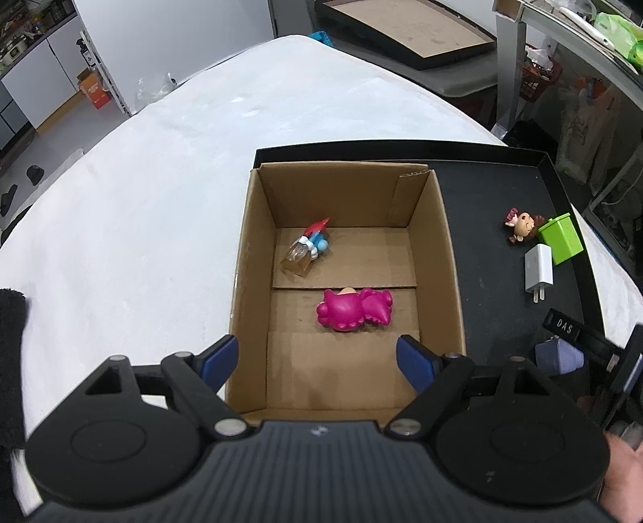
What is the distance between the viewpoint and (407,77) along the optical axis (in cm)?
49.5

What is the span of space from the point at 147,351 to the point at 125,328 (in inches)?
1.86

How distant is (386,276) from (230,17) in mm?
1605

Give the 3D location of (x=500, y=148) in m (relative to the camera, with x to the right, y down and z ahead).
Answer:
(0.245, -0.160, 0.326)

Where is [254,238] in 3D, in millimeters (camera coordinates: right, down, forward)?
(-51, -23, 235)

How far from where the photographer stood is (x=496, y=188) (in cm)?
33.4

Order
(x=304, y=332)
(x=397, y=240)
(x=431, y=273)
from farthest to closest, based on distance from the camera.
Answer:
1. (x=397, y=240)
2. (x=304, y=332)
3. (x=431, y=273)

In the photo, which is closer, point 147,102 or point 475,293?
point 475,293

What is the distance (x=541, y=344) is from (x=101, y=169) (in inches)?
28.11

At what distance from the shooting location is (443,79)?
485 millimetres

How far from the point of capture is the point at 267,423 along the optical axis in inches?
2.37

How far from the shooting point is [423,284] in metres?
0.263

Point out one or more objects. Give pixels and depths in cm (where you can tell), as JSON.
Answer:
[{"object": "cardboard box", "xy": [241, 258], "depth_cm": 20.6}, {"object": "clear bottle", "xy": [304, 251]}, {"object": "white cloth-covered table", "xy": [161, 181], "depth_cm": 39.2}, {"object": "magenta toy", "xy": [354, 310], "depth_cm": 25.1}]

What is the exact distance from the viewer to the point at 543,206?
0.321 m

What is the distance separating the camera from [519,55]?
12.33 inches

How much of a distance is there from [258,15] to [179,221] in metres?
1.549

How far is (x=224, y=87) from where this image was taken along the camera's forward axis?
48.4 centimetres

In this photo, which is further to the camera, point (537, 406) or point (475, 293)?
point (475, 293)
